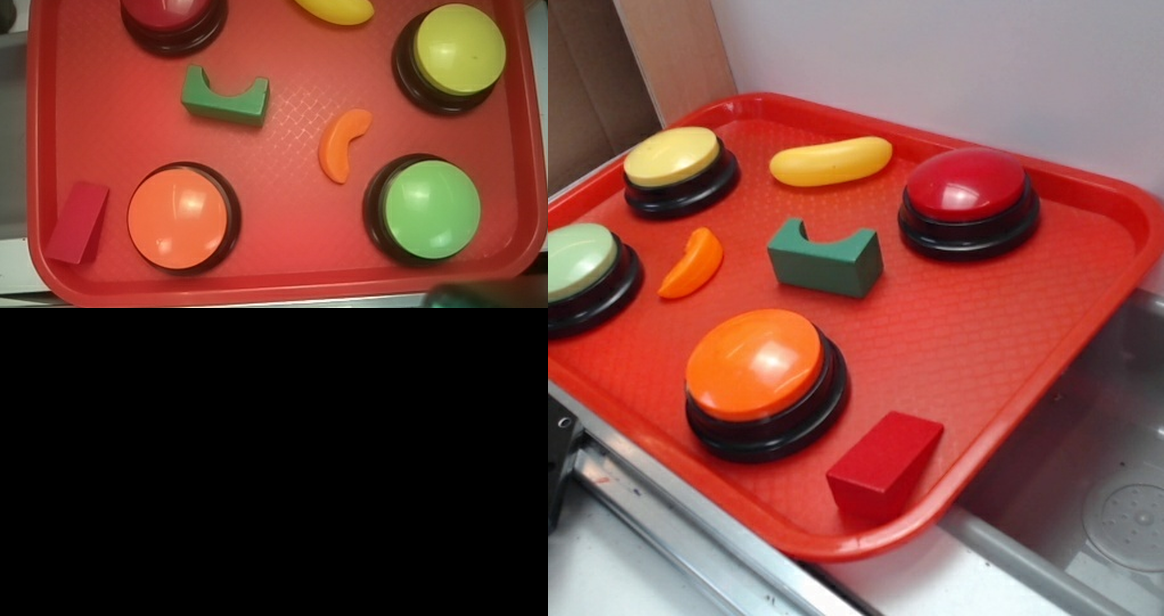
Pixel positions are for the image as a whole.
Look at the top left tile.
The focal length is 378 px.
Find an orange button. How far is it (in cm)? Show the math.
Pixel: (180, 218)
Edges: (139, 186), (214, 251)
Size in pixels = √((214 - 139)² + (251 - 186)²) = 99 px
True size ≈ 7.0 cm
Distance from the camera = focal length × true size / size in pixels = 378 × 7.0 / 99 = 26.7 cm
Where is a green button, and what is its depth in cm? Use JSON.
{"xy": [430, 208], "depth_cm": 26.1}
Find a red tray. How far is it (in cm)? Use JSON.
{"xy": [84, 271], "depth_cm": 29.2}
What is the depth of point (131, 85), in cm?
30.1
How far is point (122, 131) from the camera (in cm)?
29.8
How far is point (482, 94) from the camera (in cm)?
28.4
